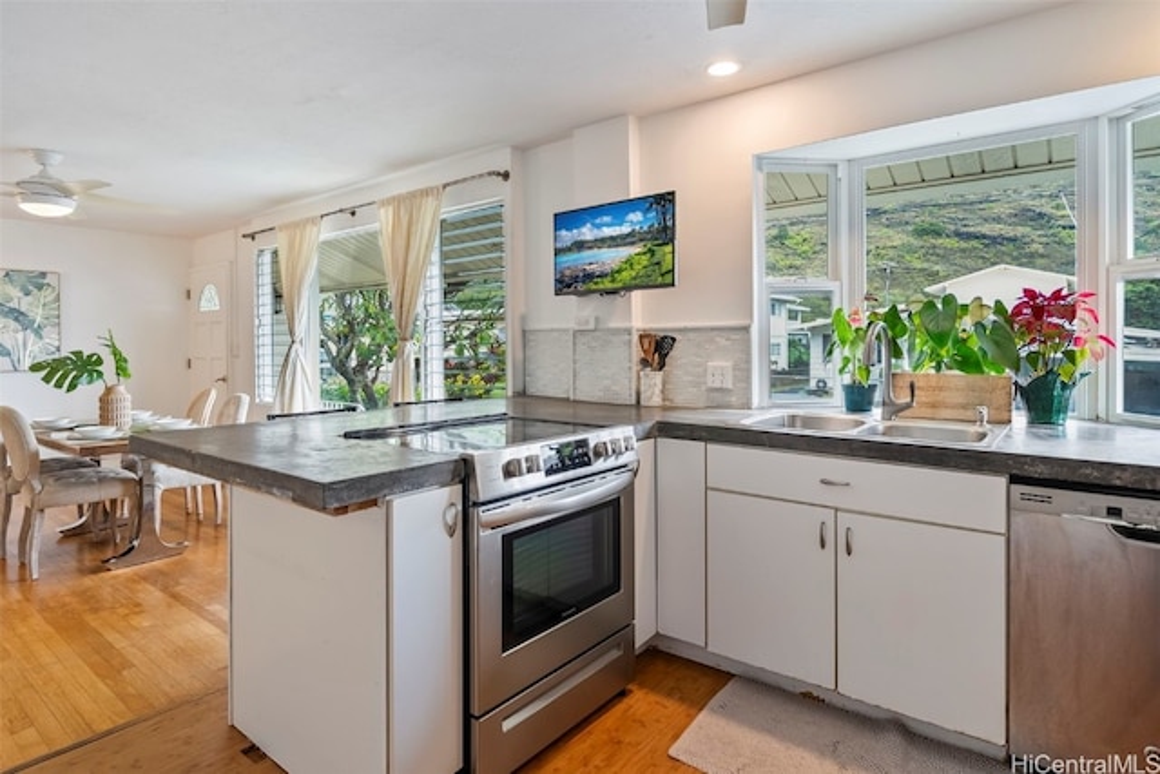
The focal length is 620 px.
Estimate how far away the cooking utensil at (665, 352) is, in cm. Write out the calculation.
Opposite edges: (670, 335), (657, 370)
Actual size ≈ 17.8 cm
Size in the image = √((670 − 657)² + (370 − 335)²) = 37 px
Distance = focal length × actual size / size in the image = 620 × 17.8 / 37 = 298.3 cm
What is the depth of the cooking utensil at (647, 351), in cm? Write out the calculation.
Opposite edges: (646, 332), (646, 368)
Actual size ≈ 17.3 cm
Size in the image = 368 − 332 = 36 px
Distance = focal length × actual size / size in the image = 620 × 17.3 / 36 = 297.9 cm
